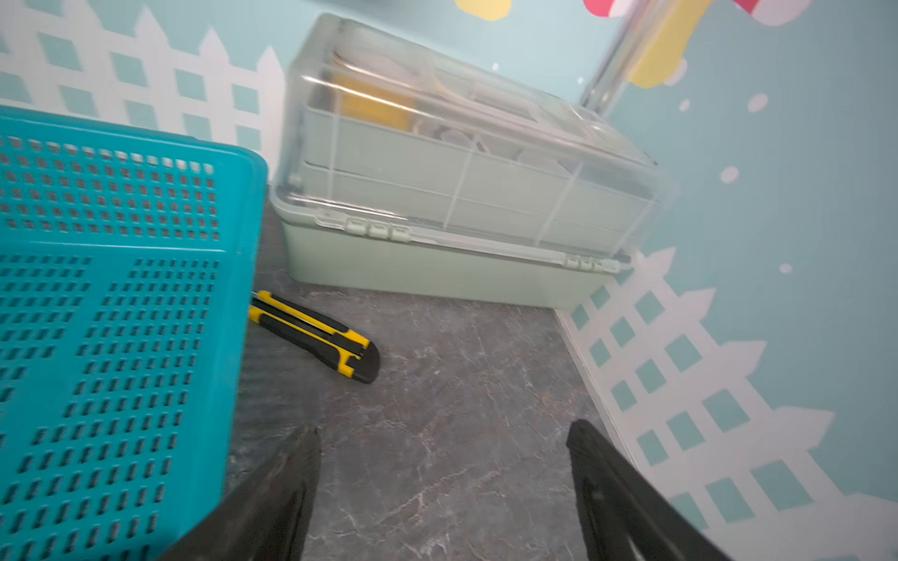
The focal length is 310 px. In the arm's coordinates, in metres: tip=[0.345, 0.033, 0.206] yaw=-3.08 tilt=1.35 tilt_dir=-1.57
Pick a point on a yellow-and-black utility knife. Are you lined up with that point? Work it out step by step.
Yellow-and-black utility knife: at (316, 334)
Going straight down, the gripper lands: below the picture
Error right in the picture ≈ -0.078 m
Error up in the picture ≈ 0.154 m
Picture right, in the arm's axes = (cos(yaw), sin(yaw)) = (cos(-3.08), sin(-3.08)) = (-0.998, -0.062)
Picture up, in the arm's axes = (-sin(yaw), cos(yaw)) = (0.062, -0.998)
Move = error right × picture right + error up × picture up = -0.078 × (-0.998, -0.062) + 0.154 × (0.062, -0.998) = (0.087, -0.149) m
Target = tip + move = (0.345, 0.033) + (0.087, -0.149) = (0.432, -0.116) m
Distance to move = √(0.087² + (-0.149)²) = 0.173 m
Lined up (within 0.02 m)? 0.173 ≥ 0.02, so no
